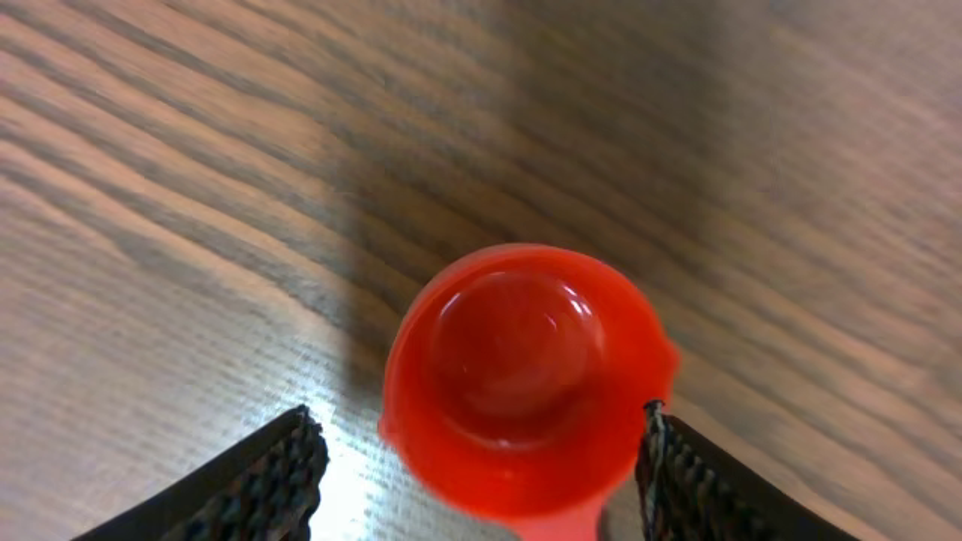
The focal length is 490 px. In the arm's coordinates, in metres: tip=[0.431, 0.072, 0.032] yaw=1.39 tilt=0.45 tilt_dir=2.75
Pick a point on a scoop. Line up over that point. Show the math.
Scoop: at (532, 361)
Going straight down, the gripper lands at: (467, 394)
Error right in the picture ≈ 0.018 m
Error up in the picture ≈ 0.008 m
Picture right, in the arm's axes = (cos(yaw), sin(yaw)) = (cos(1.39), sin(1.39)) = (0.180, 0.984)
Picture up, in the arm's axes = (-sin(yaw), cos(yaw)) = (-0.984, 0.180)
Move = error right × picture right + error up × picture up = 0.018 × (0.180, 0.984) + 0.008 × (-0.984, 0.180) = (-0.005, 0.019) m
Goal = tip + move = (0.431, 0.072) + (-0.005, 0.019) = (0.426, 0.091) m
Distance to move = √((-0.005)² + 0.019²) = 0.01965 m
Lined up before the move (within 0.02 m)? 0.01965 < 0.02, so yes
